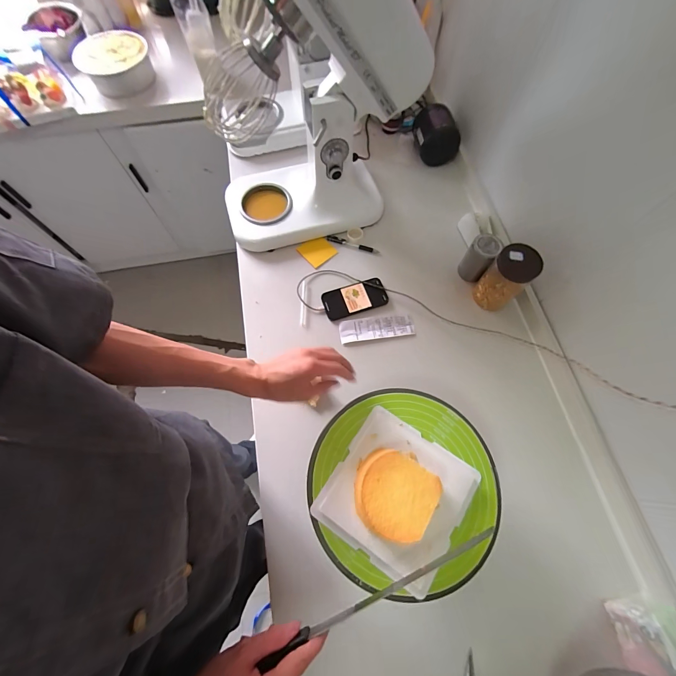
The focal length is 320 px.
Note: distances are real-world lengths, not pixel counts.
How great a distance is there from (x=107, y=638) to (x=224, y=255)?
64.62 inches

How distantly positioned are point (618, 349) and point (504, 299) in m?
0.218

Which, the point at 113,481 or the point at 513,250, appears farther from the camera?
the point at 513,250

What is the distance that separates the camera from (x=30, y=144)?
3.491 ft

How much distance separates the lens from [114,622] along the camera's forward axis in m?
0.217

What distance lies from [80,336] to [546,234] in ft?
2.722

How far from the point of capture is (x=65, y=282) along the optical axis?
0.961 feet

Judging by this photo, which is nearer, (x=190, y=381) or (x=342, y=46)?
(x=190, y=381)

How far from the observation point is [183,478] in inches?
11.76

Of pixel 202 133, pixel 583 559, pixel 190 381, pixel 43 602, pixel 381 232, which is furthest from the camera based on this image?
pixel 202 133

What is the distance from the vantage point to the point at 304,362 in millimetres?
453

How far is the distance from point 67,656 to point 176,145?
1.328m

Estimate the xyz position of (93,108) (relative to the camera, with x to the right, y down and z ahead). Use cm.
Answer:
(-76.7, -71.9, 99.8)

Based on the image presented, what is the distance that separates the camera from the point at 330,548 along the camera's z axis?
1.520ft

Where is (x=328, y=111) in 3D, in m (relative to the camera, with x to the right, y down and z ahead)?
(-0.019, -0.444, 0.626)

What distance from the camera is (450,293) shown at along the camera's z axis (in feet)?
2.535

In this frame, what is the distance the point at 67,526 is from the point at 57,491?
24 millimetres

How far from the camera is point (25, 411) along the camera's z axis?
0.658ft

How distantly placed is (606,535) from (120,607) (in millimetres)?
763

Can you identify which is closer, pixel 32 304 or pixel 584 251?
pixel 32 304

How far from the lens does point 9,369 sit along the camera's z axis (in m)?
0.196

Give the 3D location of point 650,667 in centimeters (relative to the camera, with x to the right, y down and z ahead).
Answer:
(46.3, 48.8, 47.3)

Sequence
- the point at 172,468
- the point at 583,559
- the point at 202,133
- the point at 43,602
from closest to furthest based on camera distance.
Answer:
1. the point at 43,602
2. the point at 172,468
3. the point at 583,559
4. the point at 202,133
